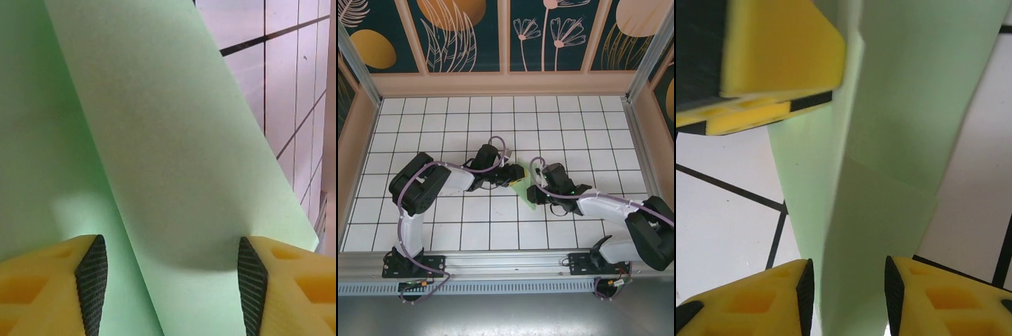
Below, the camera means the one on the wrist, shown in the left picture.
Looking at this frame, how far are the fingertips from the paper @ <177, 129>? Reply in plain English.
Distance from the claw tips to the paper @ <177, 129> is estimated at 34 millimetres.
